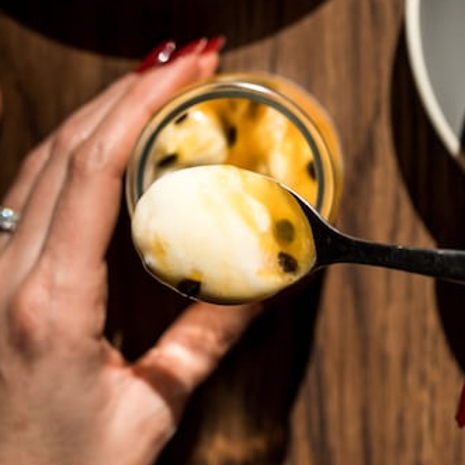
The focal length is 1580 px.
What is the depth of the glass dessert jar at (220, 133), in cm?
49.4
